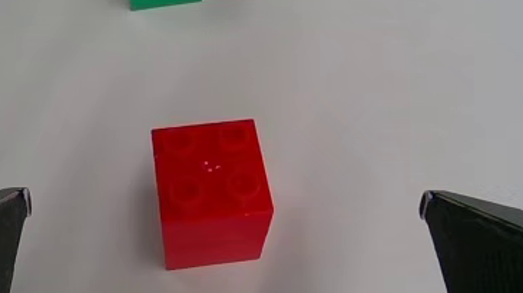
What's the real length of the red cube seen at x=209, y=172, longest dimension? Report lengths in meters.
Around 0.042m long.
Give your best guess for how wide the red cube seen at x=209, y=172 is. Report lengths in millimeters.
About 29mm.
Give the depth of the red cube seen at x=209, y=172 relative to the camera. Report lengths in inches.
About 6.1in from the camera.
